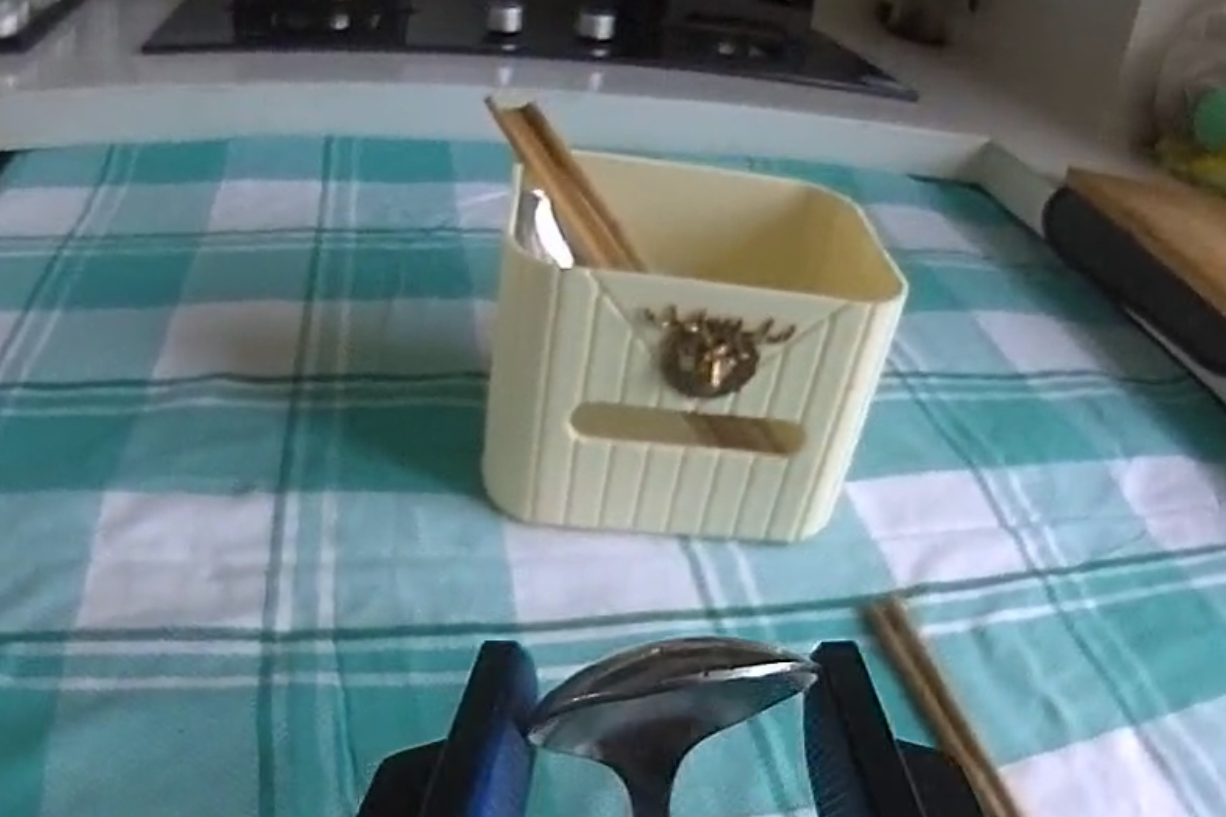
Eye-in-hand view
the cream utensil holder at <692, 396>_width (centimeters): 15.4
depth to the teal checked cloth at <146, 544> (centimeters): 35.8
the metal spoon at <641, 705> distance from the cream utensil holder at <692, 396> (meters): 0.269
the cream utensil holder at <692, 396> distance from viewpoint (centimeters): 37.8
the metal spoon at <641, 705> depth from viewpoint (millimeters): 113
